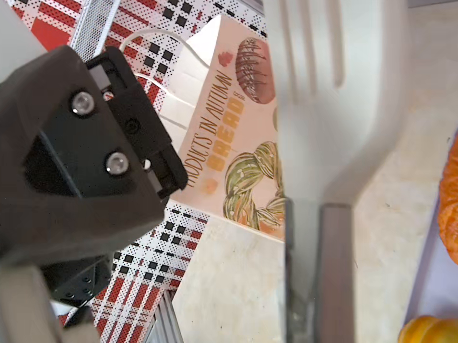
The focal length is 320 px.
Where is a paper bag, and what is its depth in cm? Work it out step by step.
Location: (223, 108)
Endpoints: (227, 219), (248, 29)
Size in pixels = √((248 - 227)² + (219 - 29)²) = 191 px
True size ≈ 20.6 cm
Distance from the camera = focal length × true size / size in pixels = 320 × 20.6 / 191 = 34.5 cm
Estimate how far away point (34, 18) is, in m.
0.664
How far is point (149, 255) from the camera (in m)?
0.848
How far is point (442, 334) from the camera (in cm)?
26.7
